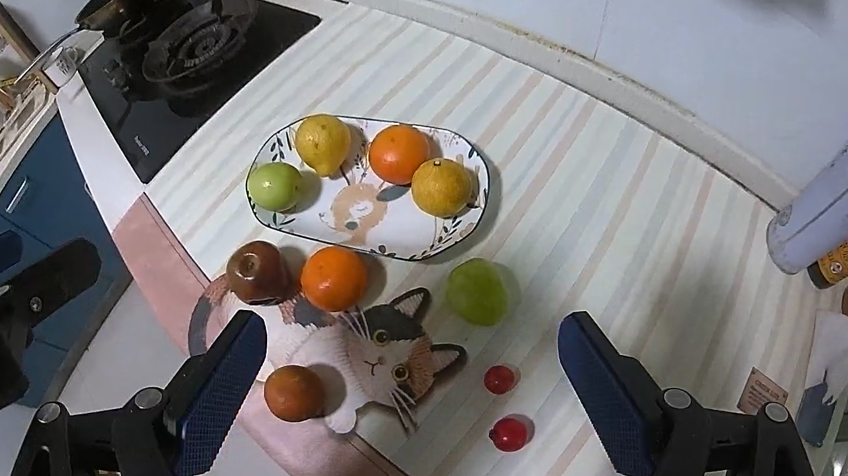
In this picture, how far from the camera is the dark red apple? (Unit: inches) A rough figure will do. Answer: Roughly 14 in.
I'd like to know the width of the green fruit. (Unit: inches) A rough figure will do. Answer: Roughly 2 in.
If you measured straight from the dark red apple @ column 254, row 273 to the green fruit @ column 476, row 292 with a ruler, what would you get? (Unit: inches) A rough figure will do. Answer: Roughly 8 in.
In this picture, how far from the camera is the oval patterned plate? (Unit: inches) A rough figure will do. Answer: Roughly 16 in.
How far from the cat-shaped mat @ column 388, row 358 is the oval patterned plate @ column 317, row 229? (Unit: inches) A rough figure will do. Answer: Roughly 6 in.
